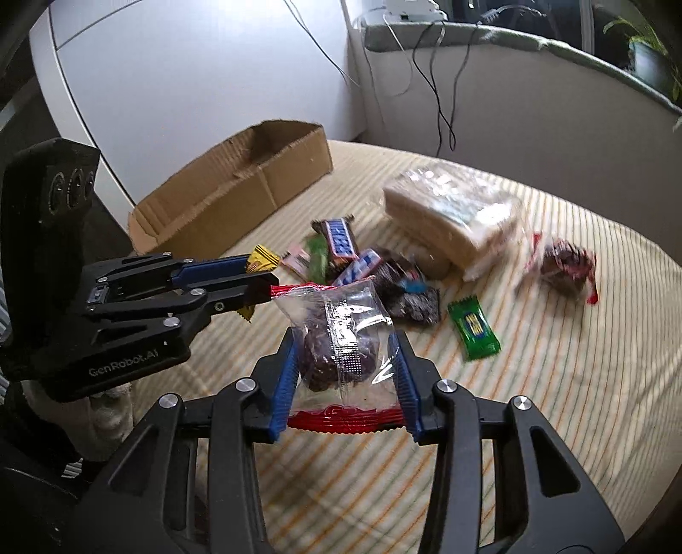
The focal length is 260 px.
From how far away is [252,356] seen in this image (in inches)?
7.36

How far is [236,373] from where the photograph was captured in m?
0.18

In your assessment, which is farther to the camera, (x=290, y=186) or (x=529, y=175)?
(x=529, y=175)

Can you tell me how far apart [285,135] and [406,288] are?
1.018 ft

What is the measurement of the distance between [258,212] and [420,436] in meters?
0.27

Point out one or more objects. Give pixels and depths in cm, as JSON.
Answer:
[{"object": "red-edged dark packet", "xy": [563, 264], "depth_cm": 14.8}, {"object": "bagged loaf", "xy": [452, 217], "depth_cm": 17.8}, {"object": "yellow candy", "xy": [263, 259], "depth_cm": 15.8}, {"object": "green candy", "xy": [473, 328], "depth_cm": 16.3}]

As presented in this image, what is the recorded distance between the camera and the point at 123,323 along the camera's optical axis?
0.08m

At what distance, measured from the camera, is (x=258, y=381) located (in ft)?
0.27

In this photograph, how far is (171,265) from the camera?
14.5 cm

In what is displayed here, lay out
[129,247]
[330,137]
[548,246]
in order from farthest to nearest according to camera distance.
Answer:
[330,137], [129,247], [548,246]

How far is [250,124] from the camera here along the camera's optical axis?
1.435 feet

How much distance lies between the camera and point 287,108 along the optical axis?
484mm

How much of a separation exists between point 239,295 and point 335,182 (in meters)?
0.23

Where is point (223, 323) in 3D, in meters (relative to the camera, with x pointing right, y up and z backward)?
(-0.103, -0.047, -0.210)

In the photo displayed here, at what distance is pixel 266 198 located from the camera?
0.900 feet

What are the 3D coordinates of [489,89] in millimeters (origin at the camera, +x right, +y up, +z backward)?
(316, 385, -397)

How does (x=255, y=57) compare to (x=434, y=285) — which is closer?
(x=434, y=285)

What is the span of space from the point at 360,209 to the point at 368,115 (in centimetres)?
54.6
